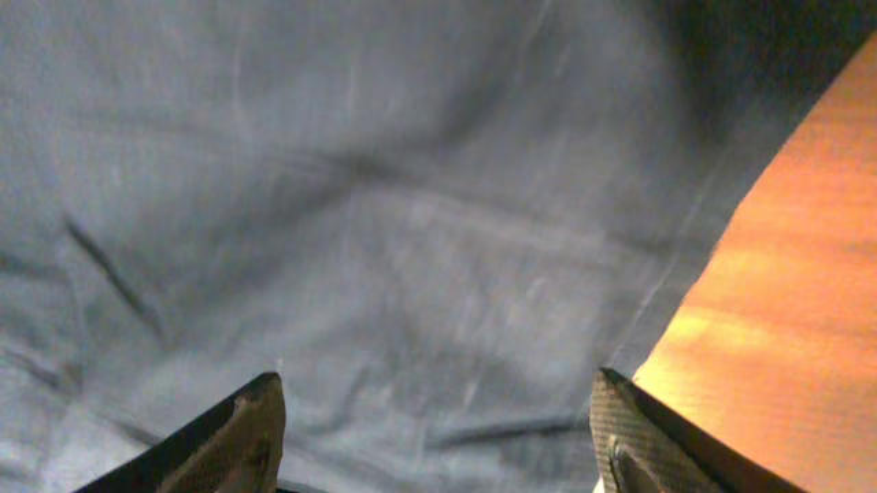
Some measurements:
> Compute the distance along the gripper's forward axis from the finger tips to the fabric at (381, 197). Use a full sentence.
Looking down the gripper's axis, the fingertips are behind the fabric at (381, 197) by 80 millimetres.
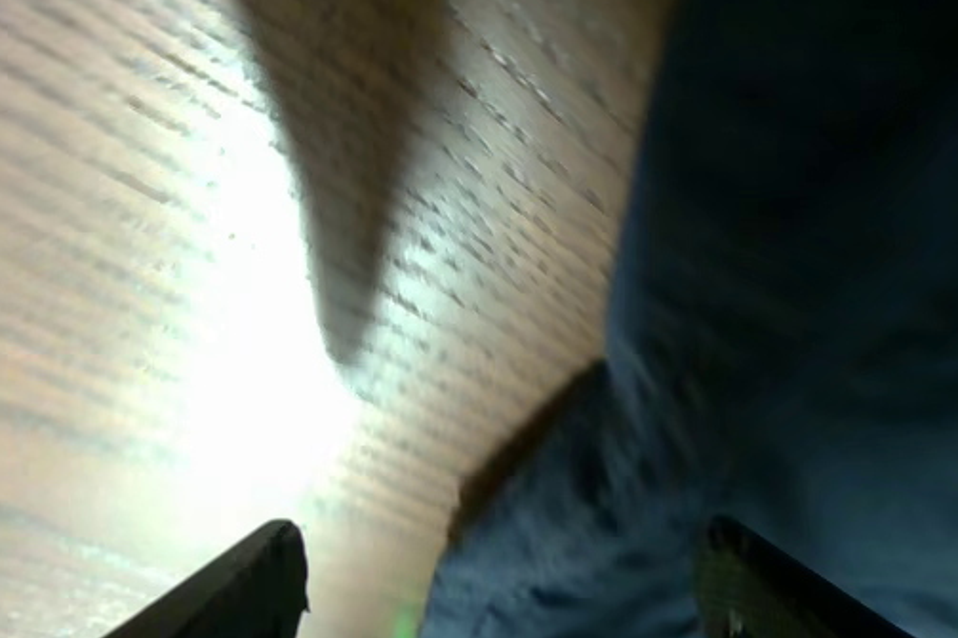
> Compute the distance along the gripper's forward axis from the finger tips to the navy garment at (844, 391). Use a full sentence.
Looking down the gripper's axis, the fingertips are behind the navy garment by 17 millimetres.
